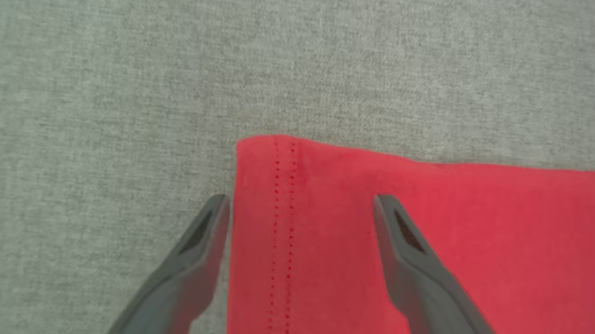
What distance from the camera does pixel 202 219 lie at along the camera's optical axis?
8.6cm

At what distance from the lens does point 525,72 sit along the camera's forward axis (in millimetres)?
117

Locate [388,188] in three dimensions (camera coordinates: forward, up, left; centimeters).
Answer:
(10.6, -0.6, -2.7)

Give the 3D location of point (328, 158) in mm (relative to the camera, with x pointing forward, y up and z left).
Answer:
(105, 2, -9)

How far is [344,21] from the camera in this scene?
11.4 centimetres

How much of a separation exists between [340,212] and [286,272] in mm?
23

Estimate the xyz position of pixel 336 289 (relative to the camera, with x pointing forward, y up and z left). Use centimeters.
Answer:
(10.1, -3.4, -1.1)

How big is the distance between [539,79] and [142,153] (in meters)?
0.128

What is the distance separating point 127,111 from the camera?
0.105 meters

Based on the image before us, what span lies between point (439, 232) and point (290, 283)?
46 millimetres

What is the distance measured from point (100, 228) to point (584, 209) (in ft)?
0.476

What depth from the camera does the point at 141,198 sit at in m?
0.103

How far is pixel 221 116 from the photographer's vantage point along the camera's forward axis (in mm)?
107

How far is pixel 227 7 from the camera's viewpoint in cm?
11.1

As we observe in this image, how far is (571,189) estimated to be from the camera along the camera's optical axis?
11.0cm

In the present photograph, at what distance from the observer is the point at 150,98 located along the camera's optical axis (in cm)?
10.6

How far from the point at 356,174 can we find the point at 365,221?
0.014 metres
